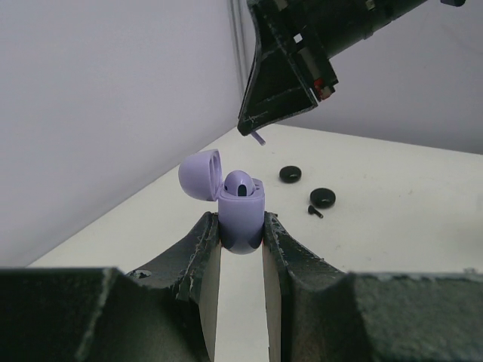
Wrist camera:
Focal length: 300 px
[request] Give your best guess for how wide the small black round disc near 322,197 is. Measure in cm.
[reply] Close to 4.6 centimeters.
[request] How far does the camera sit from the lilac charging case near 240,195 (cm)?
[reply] Around 12.5 centimeters.
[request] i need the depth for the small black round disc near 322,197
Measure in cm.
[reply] Looks like 56.2 centimeters.
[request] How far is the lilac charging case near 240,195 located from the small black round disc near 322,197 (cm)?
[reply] My estimate is 46.3 centimeters.
